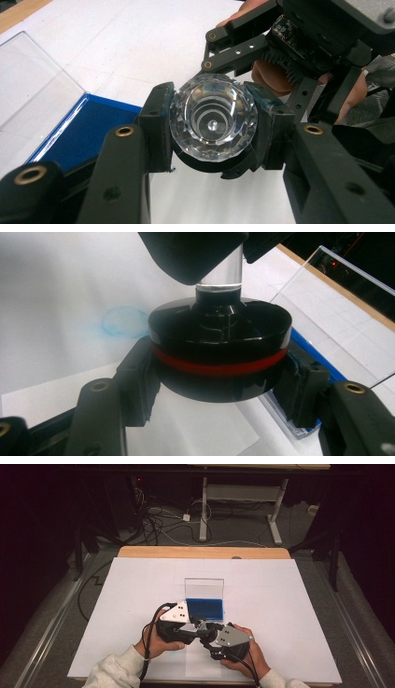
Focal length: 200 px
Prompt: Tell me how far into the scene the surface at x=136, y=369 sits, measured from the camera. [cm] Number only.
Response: 7.1

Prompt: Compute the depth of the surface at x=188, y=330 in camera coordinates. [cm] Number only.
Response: 7.7

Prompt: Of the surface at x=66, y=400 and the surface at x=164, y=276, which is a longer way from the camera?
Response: surface at x=164, y=276

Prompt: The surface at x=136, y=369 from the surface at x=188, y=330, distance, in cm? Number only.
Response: 2.4

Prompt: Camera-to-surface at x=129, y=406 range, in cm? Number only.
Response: 7.3

